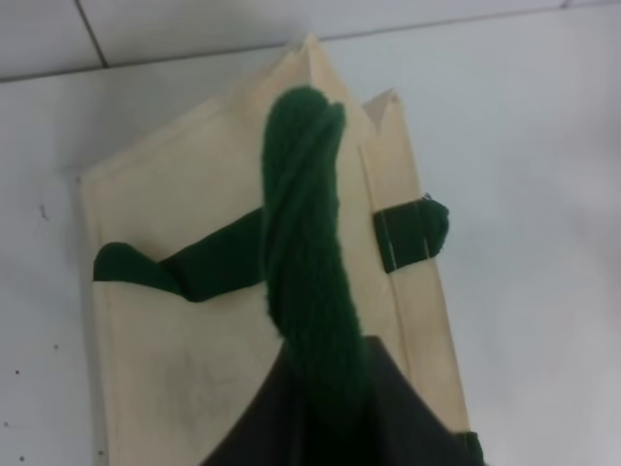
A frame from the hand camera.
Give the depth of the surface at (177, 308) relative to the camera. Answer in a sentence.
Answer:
The distance between the camera and the surface at (177, 308) comes out to 41.1 cm.
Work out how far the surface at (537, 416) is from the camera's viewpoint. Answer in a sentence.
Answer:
The surface at (537, 416) lies at roughly 43.5 cm from the camera.
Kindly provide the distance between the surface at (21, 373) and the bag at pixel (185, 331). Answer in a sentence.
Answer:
The Euclidean distance from the surface at (21, 373) to the bag at pixel (185, 331) measures 11.5 cm.
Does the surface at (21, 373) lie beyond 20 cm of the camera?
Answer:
yes
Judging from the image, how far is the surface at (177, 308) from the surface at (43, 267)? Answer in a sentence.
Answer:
The segment joining the surface at (177, 308) and the surface at (43, 267) has a length of 10.1 cm.
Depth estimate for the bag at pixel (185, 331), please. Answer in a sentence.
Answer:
The distance between the lens and the bag at pixel (185, 331) is 40.7 cm.
